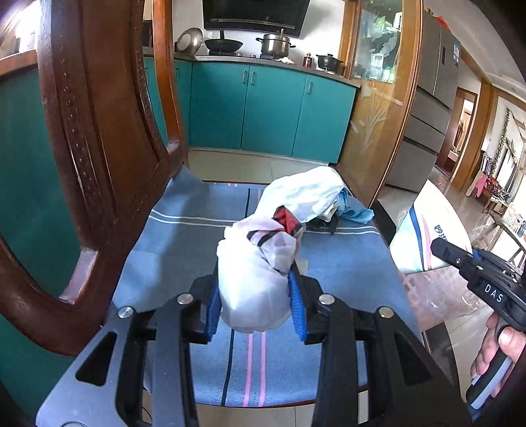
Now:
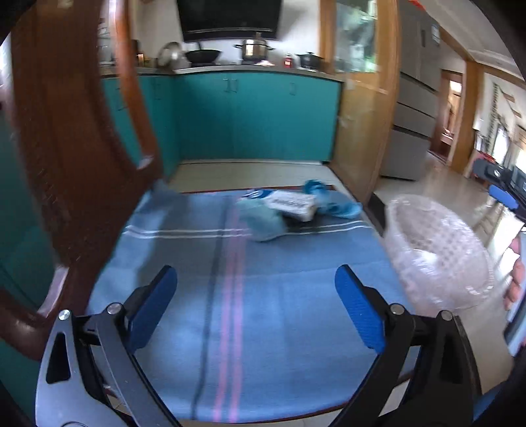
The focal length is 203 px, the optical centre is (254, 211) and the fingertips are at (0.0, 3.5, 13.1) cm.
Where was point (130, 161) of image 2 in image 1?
[161, 144]
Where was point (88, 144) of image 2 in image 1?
[125, 122]
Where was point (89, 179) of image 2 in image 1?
[126, 157]
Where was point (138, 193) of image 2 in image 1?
[166, 178]
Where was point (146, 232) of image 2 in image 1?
[168, 217]
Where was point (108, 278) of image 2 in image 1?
[130, 262]
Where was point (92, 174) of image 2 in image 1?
[129, 152]
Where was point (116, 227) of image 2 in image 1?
[145, 211]
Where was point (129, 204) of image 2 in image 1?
[158, 188]
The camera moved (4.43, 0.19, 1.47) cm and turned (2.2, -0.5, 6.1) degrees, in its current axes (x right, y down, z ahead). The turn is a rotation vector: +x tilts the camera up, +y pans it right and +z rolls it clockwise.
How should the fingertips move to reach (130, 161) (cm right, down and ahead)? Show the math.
In image 1: (161, 144)
Lens distortion: too large to triangulate
Depth by eye ≈ 27.3 cm
Right of the camera ≈ -19.8 cm
Down from the camera ≈ -8.0 cm
From the fingertips = (right, down, depth) - fingertips = (-19.8, -8.0, 27.3) - (0.0, 3.5, 13.1) = (-19.8, -11.5, 14.2) cm
Between the fingers? no
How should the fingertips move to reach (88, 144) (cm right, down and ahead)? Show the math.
In image 1: (125, 122)
Lens distortion: too large to triangulate
Depth by eye ≈ 17.9 cm
Right of the camera ≈ -20.8 cm
Down from the camera ≈ -8.4 cm
From the fingertips = (right, down, depth) - fingertips = (-20.8, -8.4, 17.9) - (0.0, 3.5, 13.1) = (-20.8, -11.9, 4.8) cm
Between the fingers? no
